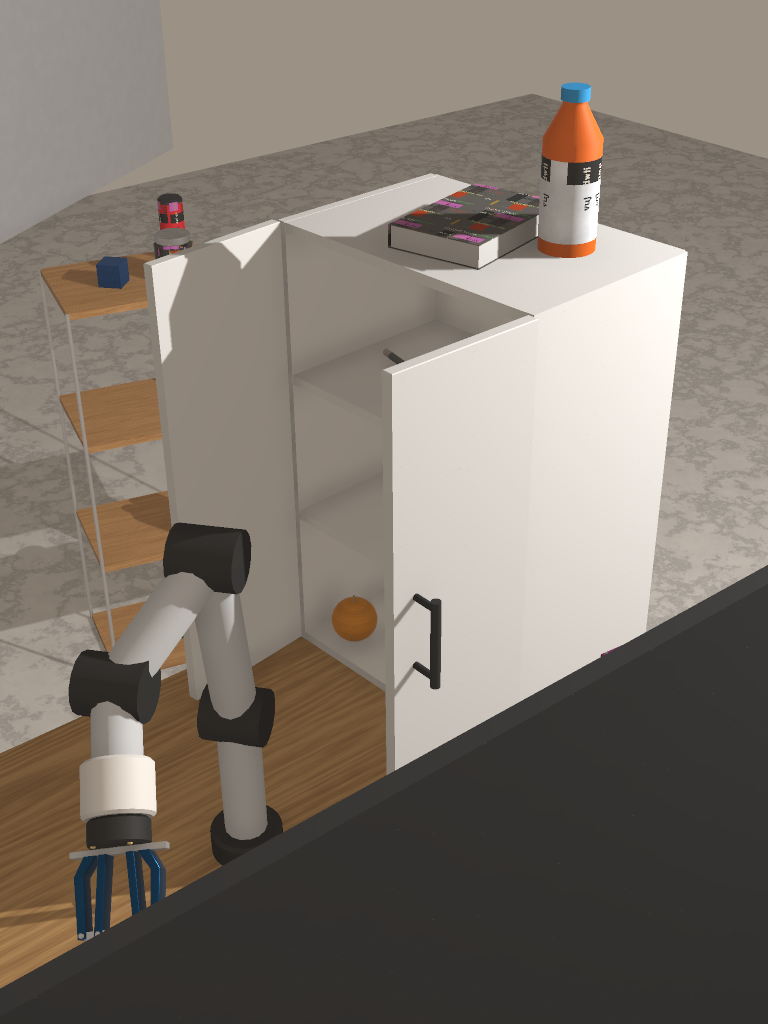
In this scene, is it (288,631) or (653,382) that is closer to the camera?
(653,382)

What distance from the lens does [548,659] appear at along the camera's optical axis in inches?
62.19

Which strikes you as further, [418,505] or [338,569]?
[338,569]

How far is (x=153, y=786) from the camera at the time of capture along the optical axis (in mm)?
1222

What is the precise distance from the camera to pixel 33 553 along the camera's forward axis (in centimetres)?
364.4

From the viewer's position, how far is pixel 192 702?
174.6cm

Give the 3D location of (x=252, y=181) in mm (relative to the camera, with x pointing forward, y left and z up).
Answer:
(6391, 619, 1555)

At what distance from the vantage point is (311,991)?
105.3 cm

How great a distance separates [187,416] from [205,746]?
41.5 cm

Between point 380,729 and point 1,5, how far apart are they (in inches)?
182.48

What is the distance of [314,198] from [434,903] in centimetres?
535.9

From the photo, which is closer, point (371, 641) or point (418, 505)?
point (418, 505)

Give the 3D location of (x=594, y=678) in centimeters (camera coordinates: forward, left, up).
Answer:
(113.4, -17.6, -13.9)

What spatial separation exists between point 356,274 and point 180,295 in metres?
0.267

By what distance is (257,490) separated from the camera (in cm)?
169.0

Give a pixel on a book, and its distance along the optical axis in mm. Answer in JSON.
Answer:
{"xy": [469, 226], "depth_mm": 1456}

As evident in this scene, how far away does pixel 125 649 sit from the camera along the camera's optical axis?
1.244 m

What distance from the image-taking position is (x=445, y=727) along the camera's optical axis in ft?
4.845
